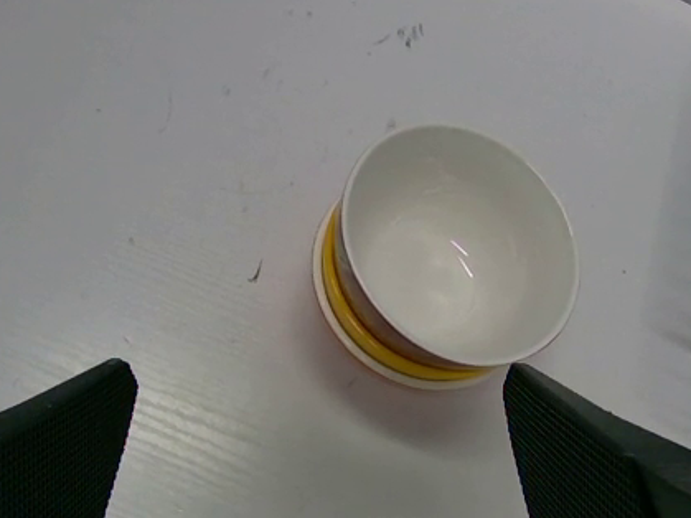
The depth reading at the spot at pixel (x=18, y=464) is 96 millimeters.
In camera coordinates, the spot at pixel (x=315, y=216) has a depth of 384 millimeters.
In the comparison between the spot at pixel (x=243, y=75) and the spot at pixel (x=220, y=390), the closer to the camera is the spot at pixel (x=220, y=390).
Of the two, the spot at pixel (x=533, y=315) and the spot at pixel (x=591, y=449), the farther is the spot at pixel (x=533, y=315).
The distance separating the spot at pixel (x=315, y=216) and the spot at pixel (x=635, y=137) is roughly 254 millimeters.
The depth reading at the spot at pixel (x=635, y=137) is 475 millimeters.
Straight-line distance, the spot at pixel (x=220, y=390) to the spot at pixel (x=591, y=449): 257 millimeters.
